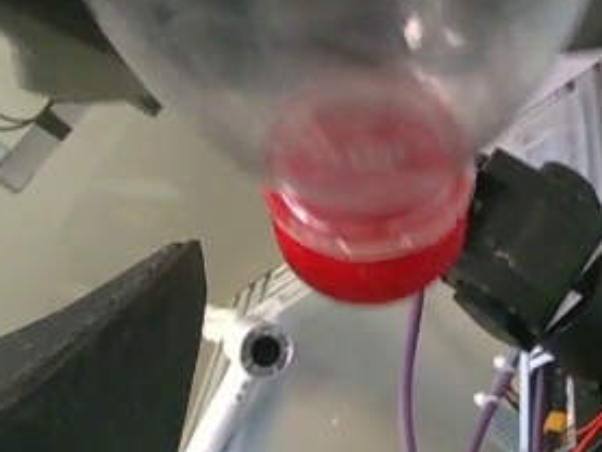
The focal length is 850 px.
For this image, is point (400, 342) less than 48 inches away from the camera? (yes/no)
yes
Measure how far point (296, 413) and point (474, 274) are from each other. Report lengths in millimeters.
approx. 396 millimeters
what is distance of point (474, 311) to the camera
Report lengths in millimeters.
approx. 432 millimeters
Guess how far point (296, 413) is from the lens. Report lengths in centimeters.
approx. 77 centimeters
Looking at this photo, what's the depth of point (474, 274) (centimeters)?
approx. 41 centimeters
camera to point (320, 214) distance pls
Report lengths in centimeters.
approx. 12 centimeters
